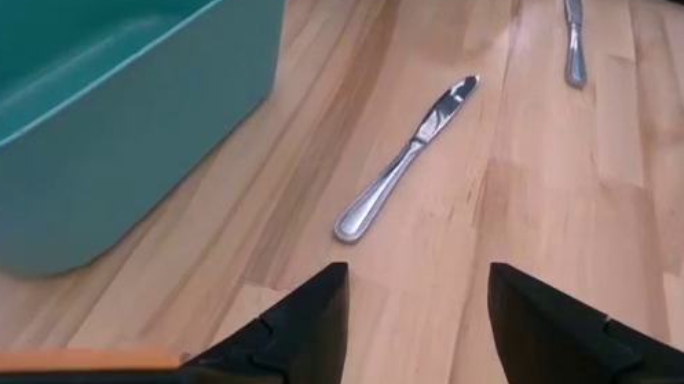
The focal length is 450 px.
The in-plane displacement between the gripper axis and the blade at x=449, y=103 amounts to 4.8 centimetres right and 1.0 centimetres up.
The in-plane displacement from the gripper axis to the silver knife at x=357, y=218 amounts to 2.7 centimetres left and 5.2 centimetres down.
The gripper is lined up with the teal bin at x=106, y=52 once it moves 23.3 centimetres left and 5.3 centimetres up.
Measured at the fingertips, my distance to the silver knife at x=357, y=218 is 19.3 centimetres.
